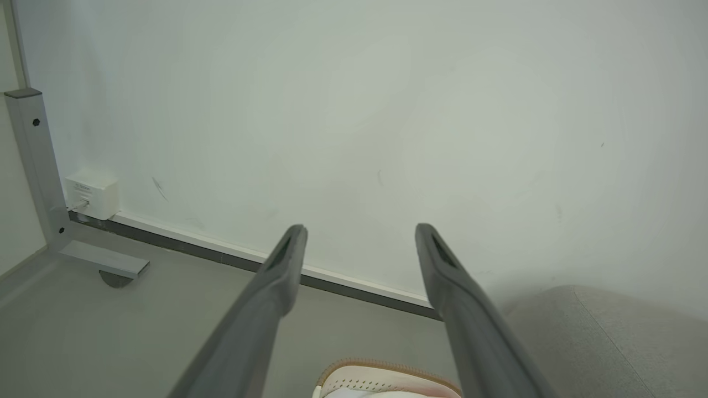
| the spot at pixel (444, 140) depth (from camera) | 21.4 inches |
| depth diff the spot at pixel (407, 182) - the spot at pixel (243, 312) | 20.7 inches |
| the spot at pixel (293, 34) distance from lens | 18.2 inches |
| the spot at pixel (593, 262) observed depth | 27.0 inches |
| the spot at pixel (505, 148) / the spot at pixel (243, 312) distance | 23.9 inches |
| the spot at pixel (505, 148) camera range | 21.6 inches |
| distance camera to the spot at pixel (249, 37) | 18.3 inches |
